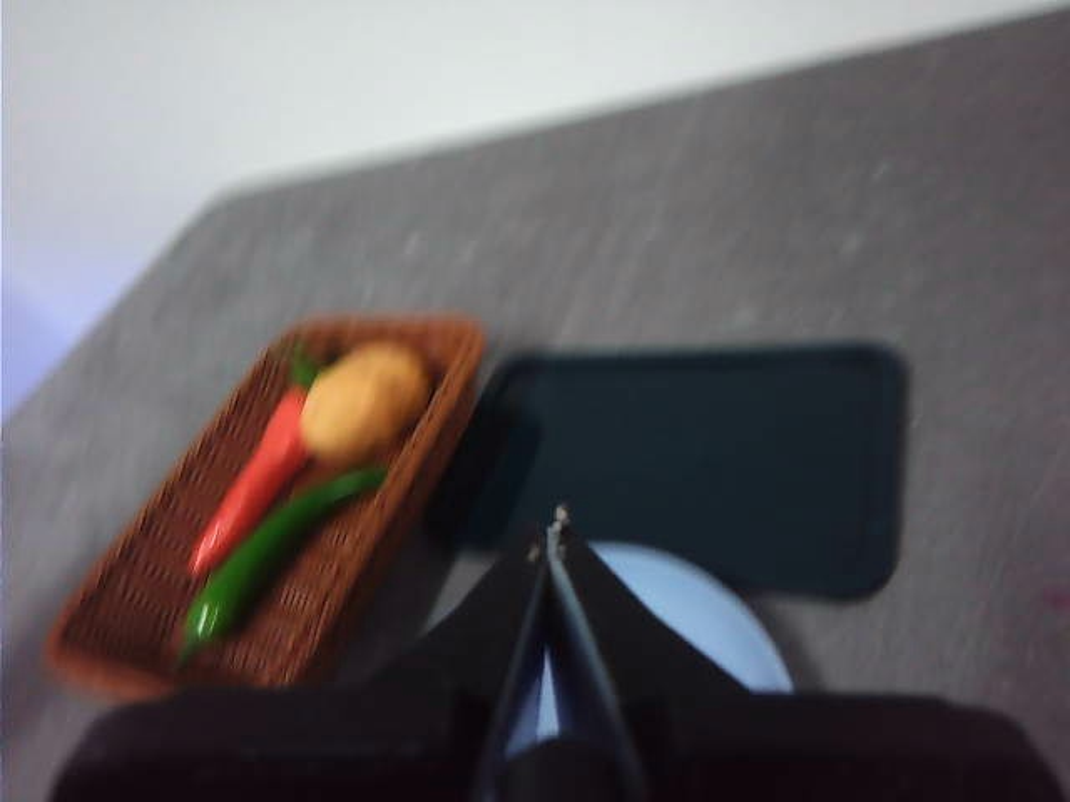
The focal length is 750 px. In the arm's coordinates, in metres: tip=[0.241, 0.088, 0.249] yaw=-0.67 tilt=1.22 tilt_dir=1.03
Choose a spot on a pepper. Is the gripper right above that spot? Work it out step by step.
Pepper: at (276, 553)
Where the gripper would land: below the picture
Gap right in the picture: about -0.250 m
Gap up in the picture: about 0.199 m
Picture right, in the arm's axes = (cos(yaw), sin(yaw)) = (cos(-0.67), sin(-0.67)) = (0.784, -0.621)
Picture up, in the arm's axes = (-sin(yaw), cos(yaw)) = (0.621, 0.784)
Move = gap right * picture right + gap up * picture up = -0.250 * (0.784, -0.621) + 0.199 * (0.621, 0.784) = (-0.072, 0.311) m
Target = tip + move = (0.241, 0.088) + (-0.072, 0.311) = (0.169, 0.399) m
Distance to move = sqrt((-0.072)^2 + 0.311^2) = 0.319 m
Lined up (within 0.02 m)? 0.319 >= 0.02, so no
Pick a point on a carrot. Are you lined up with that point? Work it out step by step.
Carrot: at (253, 482)
Where the gripper would land: below the picture
Gap right in the picture: about -0.278 m
Gap up in the picture: about 0.256 m
Picture right, in the arm's axes = (cos(yaw), sin(yaw)) = (cos(-0.67), sin(-0.67)) = (0.784, -0.621)
Picture up, in the arm's axes = (-sin(yaw), cos(yaw)) = (0.621, 0.784)
Move = gap right * picture right + gap up * picture up = -0.278 * (0.784, -0.621) + 0.256 * (0.621, 0.784) = (-0.059, 0.373) m
Target = tip + move = (0.241, 0.088) + (-0.059, 0.373) = (0.182, 0.461) m
Distance to move = sqrt((-0.059)^2 + 0.373^2) = 0.378 m
Lined up (within 0.02 m)? 0.378 >= 0.02, so no
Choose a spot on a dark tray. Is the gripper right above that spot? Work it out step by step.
Dark tray: at (703, 453)
Where the gripper would land: below the picture
Gap right in the picture: about 0.018 m
Gap up in the picture: about 0.217 m
Picture right, in the arm's axes = (cos(yaw), sin(yaw)) = (cos(-0.67), sin(-0.67)) = (0.784, -0.621)
Picture up, in the arm's axes = (-sin(yaw), cos(yaw)) = (0.621, 0.784)
Move = gap right * picture right + gap up * picture up = 0.018 * (0.784, -0.621) + 0.217 * (0.621, 0.784) = (0.149, 0.159) m
Target = tip + move = (0.241, 0.088) + (0.149, 0.159) = (0.390, 0.247) m
Distance to move = sqrt(0.149^2 + 0.159^2) = 0.218 m
Lined up (within 0.02 m)? 0.218 >= 0.02, so no
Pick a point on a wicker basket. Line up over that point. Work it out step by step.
Wicker basket: at (147, 553)
Where the gripper would land: below the picture
Gap right in the picture: about -0.336 m
Gap up in the picture: about 0.207 m
Picture right, in the arm's axes = (cos(yaw), sin(yaw)) = (cos(-0.67), sin(-0.67)) = (0.784, -0.621)
Picture up, in the arm's axes = (-sin(yaw), cos(yaw)) = (0.621, 0.784)
Move = gap right * picture right + gap up * picture up = -0.336 * (0.784, -0.621) + 0.207 * (0.621, 0.784) = (-0.135, 0.371) m
Target = tip + move = (0.241, 0.088) + (-0.135, 0.371) = (0.106, 0.459) m
Distance to move = sqrt((-0.135)^2 + 0.371^2) = 0.395 m
Lined up before the move (within 0.02 m)? 0.395 >= 0.02, so no
